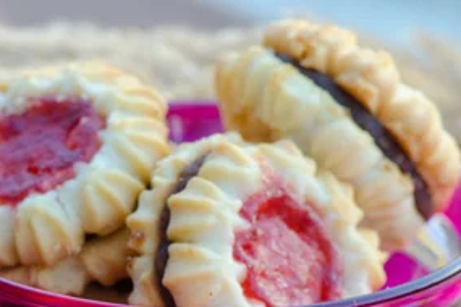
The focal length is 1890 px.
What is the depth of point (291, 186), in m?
0.33
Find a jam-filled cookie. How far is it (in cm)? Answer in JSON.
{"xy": [253, 244], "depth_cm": 32.5}
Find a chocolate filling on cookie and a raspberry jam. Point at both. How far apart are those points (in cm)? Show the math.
Chocolate filling on cookie: pixel (372, 131), depth ≈ 34.2 cm
Raspberry jam: pixel (34, 149), depth ≈ 34.1 cm
Gap in the image plane ≈ 6.1 cm
Depth gap = 34.2 - 34.1 = 0.1 cm
Total distance = sqrt(gap in the image plane^2 + depth gap^2) = sqrt(6.1^2 + 0.1^2) = 6.1 cm
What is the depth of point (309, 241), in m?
0.33
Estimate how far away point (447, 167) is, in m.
0.35
